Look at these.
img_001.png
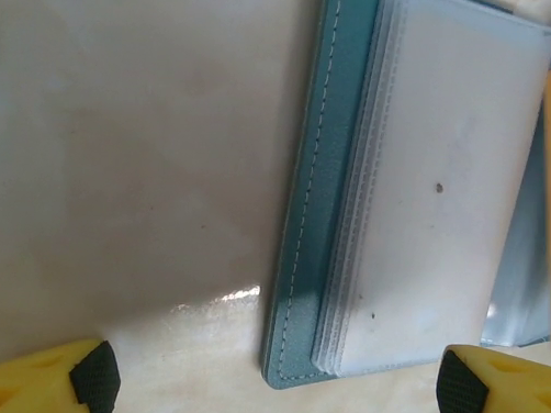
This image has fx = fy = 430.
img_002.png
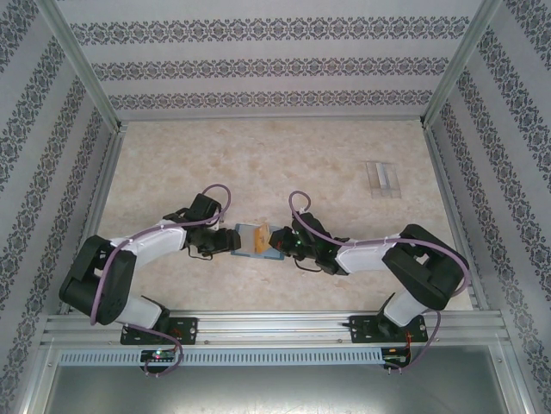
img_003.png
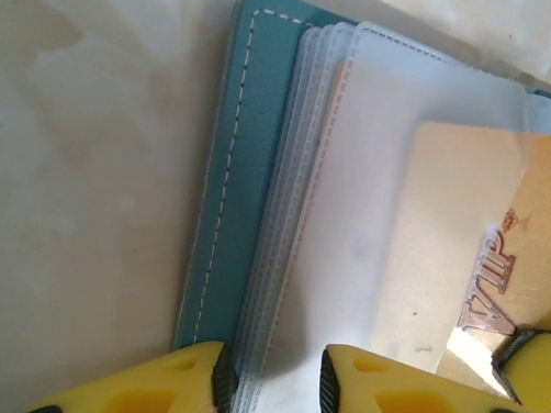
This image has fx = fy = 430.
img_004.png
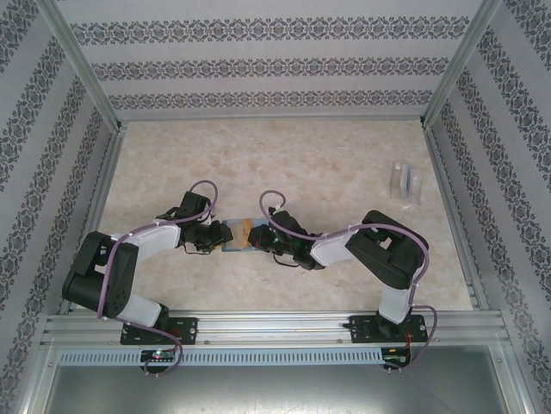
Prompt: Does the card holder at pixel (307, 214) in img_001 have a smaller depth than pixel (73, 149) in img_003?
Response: no

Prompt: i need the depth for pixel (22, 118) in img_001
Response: about 7.7 centimeters

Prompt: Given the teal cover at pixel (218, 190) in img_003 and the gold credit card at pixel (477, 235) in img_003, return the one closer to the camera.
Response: the teal cover

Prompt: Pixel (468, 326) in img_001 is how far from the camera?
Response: about 13.1 centimeters

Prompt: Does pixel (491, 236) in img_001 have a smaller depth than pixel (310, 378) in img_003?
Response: no

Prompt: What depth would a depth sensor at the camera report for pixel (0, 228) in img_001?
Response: about 8.0 centimeters

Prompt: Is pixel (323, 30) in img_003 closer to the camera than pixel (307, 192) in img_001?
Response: yes

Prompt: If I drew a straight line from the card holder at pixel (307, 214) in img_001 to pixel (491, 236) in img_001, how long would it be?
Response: about 6.0 centimeters

